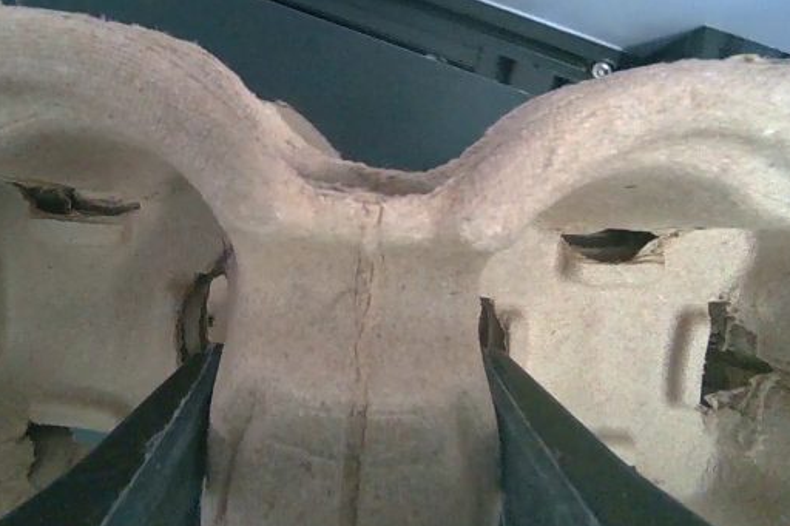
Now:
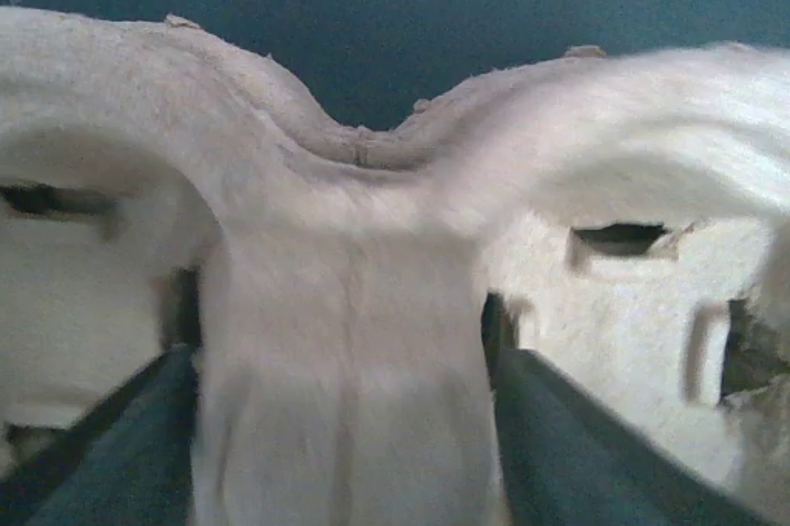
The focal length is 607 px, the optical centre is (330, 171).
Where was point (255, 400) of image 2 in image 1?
moved
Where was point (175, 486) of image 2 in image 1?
on the gripper
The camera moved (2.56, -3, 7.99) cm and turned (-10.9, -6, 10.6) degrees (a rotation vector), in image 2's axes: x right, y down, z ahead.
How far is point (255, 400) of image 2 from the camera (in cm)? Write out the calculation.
Same point in image 1: it moved, so can't triangulate
Depth by eye ≈ 7.7 cm
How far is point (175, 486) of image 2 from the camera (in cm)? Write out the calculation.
Same point in image 1: it moves with the camera, so can't triangulate
Depth by eye ≈ 7.9 cm
